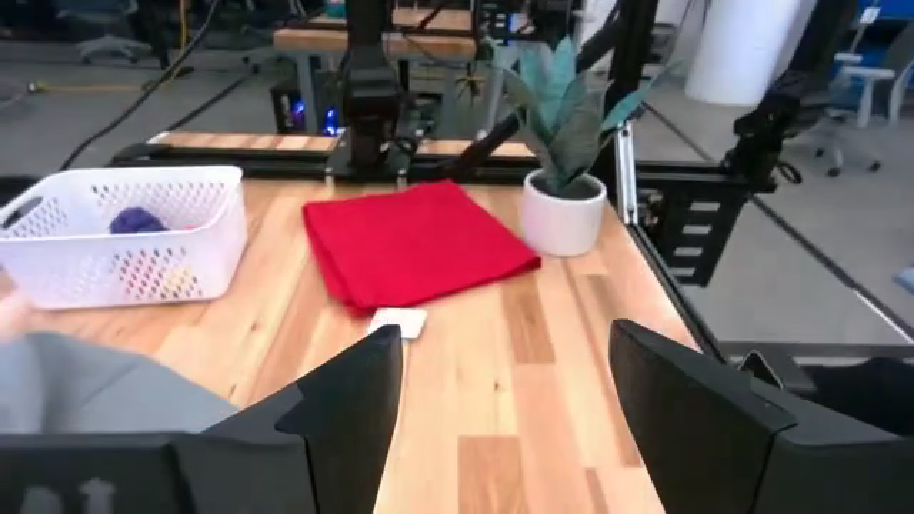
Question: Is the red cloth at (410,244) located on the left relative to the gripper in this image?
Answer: yes

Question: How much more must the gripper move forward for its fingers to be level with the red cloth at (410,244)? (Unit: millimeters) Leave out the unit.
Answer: 424

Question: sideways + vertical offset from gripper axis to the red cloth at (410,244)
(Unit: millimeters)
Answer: left by 72, then down by 112

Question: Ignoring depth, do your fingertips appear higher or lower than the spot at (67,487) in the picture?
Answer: higher

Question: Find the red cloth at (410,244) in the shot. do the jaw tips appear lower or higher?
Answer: lower

